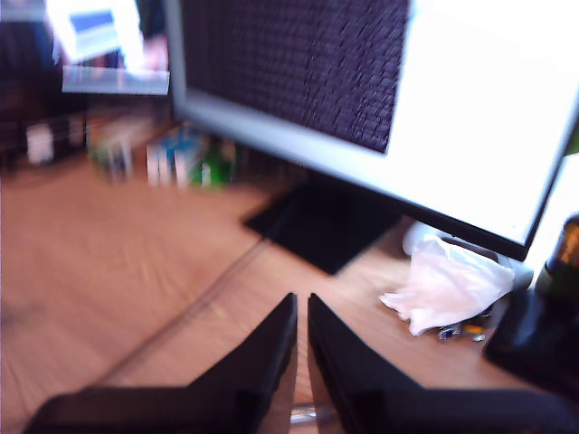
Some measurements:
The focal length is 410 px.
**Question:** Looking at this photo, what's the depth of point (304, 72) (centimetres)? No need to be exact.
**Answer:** 48

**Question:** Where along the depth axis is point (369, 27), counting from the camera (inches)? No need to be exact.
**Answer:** 16

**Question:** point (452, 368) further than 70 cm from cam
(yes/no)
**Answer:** no

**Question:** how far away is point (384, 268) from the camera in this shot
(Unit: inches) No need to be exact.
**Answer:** 22

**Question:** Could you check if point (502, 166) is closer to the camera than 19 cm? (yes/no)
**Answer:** no

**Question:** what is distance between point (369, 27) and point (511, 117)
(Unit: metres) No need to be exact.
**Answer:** 0.16

